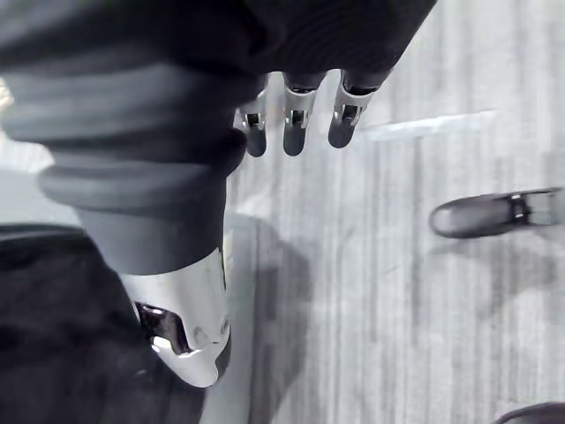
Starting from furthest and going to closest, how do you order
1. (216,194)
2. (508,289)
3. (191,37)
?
1. (508,289)
2. (216,194)
3. (191,37)

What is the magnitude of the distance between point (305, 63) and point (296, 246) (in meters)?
0.563

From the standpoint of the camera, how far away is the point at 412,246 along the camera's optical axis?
1.691ft

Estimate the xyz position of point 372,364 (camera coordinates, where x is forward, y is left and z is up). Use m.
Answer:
(0.526, -0.190, -0.281)

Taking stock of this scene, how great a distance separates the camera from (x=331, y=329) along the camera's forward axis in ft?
1.867

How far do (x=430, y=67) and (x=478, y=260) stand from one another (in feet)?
1.250

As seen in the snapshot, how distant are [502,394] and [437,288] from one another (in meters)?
0.189

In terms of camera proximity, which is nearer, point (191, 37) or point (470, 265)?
point (191, 37)

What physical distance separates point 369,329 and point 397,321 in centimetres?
5.7

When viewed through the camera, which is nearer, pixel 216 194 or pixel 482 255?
pixel 216 194

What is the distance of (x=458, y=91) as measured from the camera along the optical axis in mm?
502

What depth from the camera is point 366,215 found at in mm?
556

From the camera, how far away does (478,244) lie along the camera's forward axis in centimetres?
47.1

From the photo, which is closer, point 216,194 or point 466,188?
point 216,194

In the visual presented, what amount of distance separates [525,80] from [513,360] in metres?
0.477

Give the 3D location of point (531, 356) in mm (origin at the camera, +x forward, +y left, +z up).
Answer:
(422, -411, -217)

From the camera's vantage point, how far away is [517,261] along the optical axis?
444 mm

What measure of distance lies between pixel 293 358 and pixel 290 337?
0.143 ft

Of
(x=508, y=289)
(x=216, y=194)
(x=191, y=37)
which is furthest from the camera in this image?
(x=508, y=289)

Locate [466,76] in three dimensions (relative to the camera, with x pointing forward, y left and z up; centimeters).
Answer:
(49.8, -35.8, 27.3)

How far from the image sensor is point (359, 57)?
0.243 feet

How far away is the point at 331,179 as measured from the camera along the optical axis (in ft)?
1.958

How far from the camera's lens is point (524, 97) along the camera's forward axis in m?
0.456
